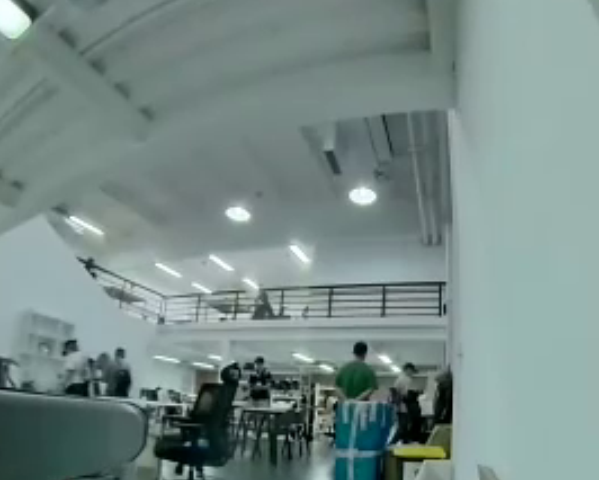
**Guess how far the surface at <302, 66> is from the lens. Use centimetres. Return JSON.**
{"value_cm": 204.4}

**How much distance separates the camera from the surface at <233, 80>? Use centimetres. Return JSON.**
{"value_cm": 215.9}

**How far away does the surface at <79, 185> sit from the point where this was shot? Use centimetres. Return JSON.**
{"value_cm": 284.1}

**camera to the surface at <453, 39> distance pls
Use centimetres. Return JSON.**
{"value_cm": 157.6}

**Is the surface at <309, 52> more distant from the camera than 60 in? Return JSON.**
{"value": true}

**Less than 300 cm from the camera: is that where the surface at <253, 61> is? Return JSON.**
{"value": true}

